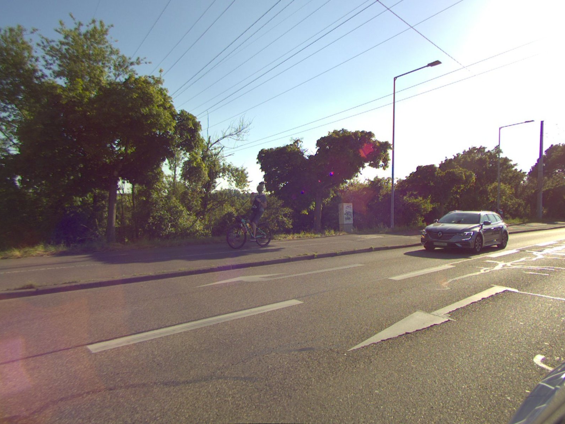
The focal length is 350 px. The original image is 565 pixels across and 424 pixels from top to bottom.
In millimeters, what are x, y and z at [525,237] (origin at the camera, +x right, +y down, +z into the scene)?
(12270, 1258, 18226)

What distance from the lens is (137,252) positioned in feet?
30.4

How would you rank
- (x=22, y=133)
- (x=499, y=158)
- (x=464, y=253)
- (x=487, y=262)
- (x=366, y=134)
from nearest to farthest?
(x=22, y=133) < (x=487, y=262) < (x=464, y=253) < (x=366, y=134) < (x=499, y=158)

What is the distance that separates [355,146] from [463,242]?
573 cm

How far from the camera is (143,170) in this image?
10.9m

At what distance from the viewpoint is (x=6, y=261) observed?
24.6 ft

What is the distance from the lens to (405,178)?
80.2 ft

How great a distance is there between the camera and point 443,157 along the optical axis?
43.1 metres

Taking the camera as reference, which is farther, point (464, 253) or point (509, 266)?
point (464, 253)

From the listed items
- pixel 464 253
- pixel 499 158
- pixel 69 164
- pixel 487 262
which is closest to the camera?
pixel 69 164

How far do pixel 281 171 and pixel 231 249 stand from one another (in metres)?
6.57

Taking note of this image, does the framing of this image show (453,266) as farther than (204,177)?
No

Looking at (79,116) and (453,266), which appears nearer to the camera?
(79,116)

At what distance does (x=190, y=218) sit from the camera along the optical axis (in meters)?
15.8

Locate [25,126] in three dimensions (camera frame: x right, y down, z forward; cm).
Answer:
(-597, -192, 791)

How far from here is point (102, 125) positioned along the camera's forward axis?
9.31m

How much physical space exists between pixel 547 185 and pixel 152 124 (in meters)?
53.8

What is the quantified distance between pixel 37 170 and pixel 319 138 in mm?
10895

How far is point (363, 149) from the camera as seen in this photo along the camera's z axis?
51.2 feet

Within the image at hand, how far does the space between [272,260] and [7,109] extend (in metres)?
10.9

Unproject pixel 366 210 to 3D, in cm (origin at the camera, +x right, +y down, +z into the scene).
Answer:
(548, -10, 2322)

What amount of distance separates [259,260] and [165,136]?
431cm

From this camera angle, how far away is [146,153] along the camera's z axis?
400 inches
